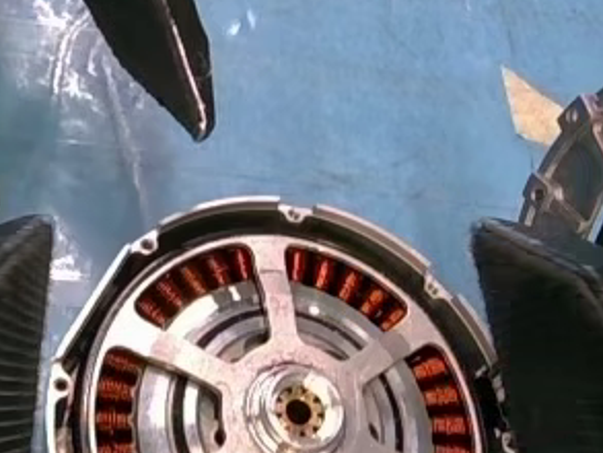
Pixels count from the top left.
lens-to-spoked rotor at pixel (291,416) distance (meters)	0.159
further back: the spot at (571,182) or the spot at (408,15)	spot at (408,15)
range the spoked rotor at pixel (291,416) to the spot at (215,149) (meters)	0.088
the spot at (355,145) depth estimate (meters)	0.238
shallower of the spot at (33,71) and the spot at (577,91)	spot at (33,71)
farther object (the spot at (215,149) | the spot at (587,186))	spot at (215,149)
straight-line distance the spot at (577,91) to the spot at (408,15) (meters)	0.060
